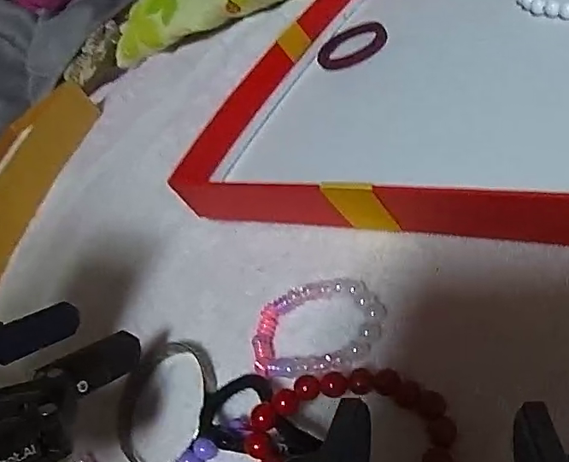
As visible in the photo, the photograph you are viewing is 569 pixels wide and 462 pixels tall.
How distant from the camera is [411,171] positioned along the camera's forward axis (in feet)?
0.748

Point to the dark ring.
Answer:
(353, 43)

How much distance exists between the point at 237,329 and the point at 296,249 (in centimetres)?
4.6

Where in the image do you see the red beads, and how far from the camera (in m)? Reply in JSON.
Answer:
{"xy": [439, 433], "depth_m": 0.150}

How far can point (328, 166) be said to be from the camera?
26.4cm

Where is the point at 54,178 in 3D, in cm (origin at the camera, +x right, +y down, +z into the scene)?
(-26.4, -6.1, 55.3)

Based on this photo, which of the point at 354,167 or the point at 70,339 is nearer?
the point at 354,167

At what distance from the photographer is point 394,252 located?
0.684 ft

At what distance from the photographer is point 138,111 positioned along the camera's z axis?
1.671ft

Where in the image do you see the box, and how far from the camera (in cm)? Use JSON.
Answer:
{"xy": [291, 187], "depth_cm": 22.2}

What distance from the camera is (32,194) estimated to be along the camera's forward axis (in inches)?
20.84

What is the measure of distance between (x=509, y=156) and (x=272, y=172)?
0.131m

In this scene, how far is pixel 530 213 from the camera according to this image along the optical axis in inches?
6.30

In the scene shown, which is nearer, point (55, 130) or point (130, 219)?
point (130, 219)

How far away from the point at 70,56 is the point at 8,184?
0.288 meters

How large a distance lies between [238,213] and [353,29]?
0.532 feet

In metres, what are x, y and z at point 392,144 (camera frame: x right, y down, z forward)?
(0.051, -0.042, 0.247)

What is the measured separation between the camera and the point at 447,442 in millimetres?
147

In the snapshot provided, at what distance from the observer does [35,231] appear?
1.603ft

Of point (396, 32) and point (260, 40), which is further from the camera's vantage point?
point (260, 40)
